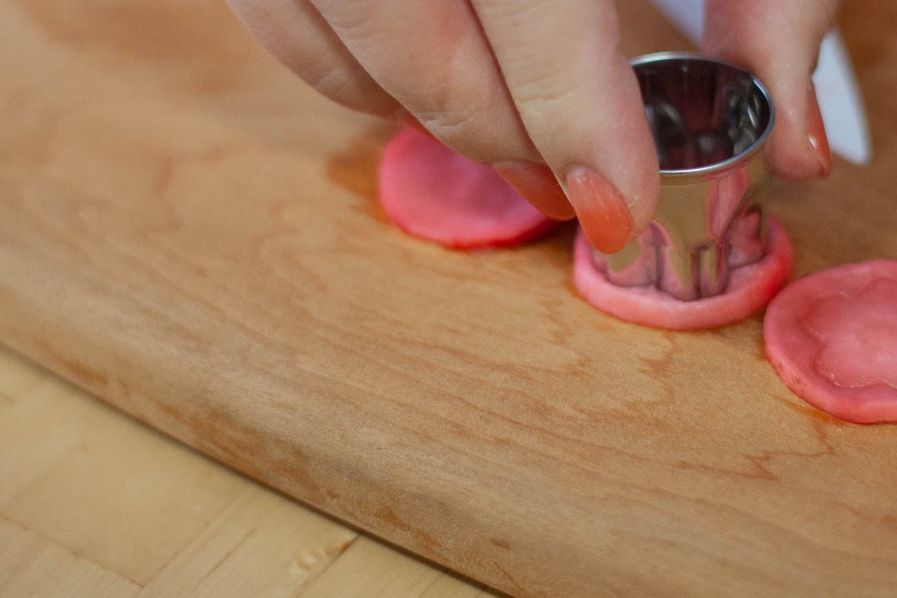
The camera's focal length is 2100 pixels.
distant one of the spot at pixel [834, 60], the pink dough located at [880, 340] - the spot at pixel [834, 60]
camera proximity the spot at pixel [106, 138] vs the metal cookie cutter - the metal cookie cutter
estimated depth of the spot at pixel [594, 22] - 28cm
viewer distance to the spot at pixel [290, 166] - 34cm
